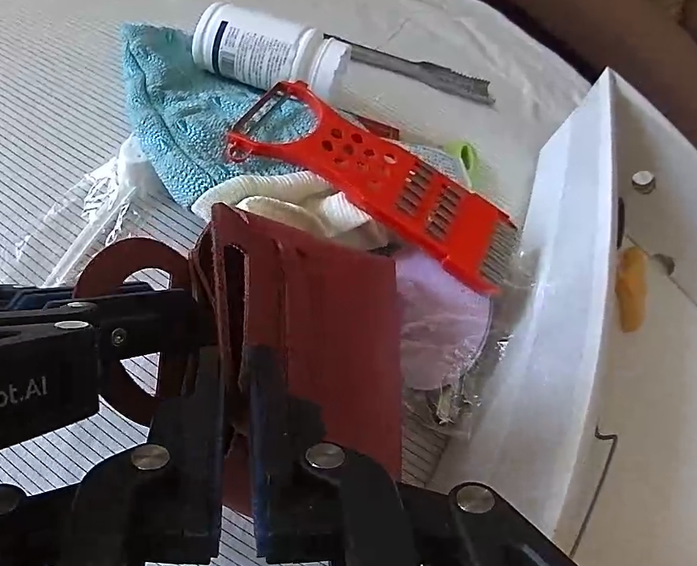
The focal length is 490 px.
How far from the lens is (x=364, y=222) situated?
0.757 feet

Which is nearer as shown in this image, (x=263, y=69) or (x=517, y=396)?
(x=517, y=396)

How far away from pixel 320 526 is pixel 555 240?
224mm

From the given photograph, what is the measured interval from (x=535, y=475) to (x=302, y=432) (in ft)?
0.323

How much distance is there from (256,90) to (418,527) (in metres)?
0.276

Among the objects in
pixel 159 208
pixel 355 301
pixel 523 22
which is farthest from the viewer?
pixel 523 22

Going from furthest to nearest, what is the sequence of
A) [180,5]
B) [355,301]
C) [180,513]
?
[180,5]
[355,301]
[180,513]

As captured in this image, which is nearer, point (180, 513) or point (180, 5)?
point (180, 513)

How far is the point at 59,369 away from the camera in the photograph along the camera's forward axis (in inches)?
3.15

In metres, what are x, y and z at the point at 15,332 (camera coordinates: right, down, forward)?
(-0.062, 0.011, 0.077)

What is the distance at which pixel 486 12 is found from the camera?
1.518 ft

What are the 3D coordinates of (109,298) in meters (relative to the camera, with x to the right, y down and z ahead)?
(-0.062, 0.005, 0.117)

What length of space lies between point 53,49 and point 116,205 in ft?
0.489

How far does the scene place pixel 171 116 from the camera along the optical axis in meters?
0.228

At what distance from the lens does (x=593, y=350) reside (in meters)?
0.159

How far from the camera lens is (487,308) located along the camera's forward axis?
0.225 meters

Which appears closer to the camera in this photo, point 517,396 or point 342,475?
point 342,475

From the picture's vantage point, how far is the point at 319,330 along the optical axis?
0.530 ft

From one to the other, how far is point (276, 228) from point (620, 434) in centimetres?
27.6

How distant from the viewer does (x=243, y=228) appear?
0.494ft

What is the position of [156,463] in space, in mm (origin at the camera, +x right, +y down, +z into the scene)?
(-31, 31, 74)

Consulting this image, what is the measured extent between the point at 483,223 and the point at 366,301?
3.57 inches

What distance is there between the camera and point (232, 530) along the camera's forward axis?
0.189 metres
